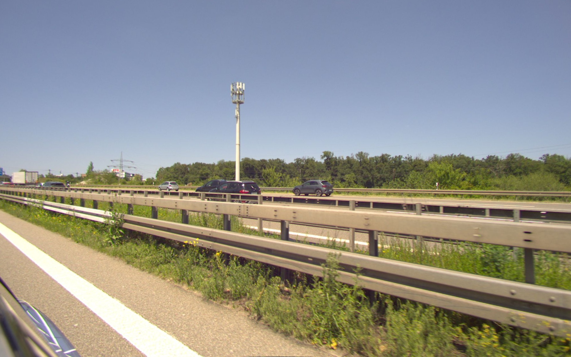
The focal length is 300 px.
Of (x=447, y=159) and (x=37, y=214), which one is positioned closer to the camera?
(x=37, y=214)

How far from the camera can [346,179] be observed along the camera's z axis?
3493 cm

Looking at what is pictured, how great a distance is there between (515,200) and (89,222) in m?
24.9

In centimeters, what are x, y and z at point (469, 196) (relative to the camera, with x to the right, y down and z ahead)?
(1670, 161, 2627)

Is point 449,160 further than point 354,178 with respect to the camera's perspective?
No

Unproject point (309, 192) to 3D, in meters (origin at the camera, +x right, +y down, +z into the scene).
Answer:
(2.76, 1.41, 28.59)

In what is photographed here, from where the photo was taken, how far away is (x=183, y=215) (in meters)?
8.92

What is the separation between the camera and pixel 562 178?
72.6 ft

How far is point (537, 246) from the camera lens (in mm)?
2203

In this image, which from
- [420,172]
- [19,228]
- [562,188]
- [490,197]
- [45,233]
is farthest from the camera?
[420,172]

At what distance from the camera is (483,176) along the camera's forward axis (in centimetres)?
2611

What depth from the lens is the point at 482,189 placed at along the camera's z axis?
2577 centimetres

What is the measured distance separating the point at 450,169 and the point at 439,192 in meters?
5.02

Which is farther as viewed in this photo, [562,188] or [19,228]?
[562,188]

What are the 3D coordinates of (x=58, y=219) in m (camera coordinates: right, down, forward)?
(-8.64, 1.57, 11.52)

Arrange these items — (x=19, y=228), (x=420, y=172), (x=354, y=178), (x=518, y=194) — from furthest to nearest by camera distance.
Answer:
(x=354, y=178) > (x=420, y=172) > (x=518, y=194) > (x=19, y=228)

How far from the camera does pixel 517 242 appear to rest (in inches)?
91.7

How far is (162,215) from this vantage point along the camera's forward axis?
1005cm

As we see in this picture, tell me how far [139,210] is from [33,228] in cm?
351

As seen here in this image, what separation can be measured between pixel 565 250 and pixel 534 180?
2731 cm

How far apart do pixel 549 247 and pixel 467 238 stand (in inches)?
20.3

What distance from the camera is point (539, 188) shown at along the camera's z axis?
23.4 metres

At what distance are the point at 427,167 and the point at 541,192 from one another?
12.2 m
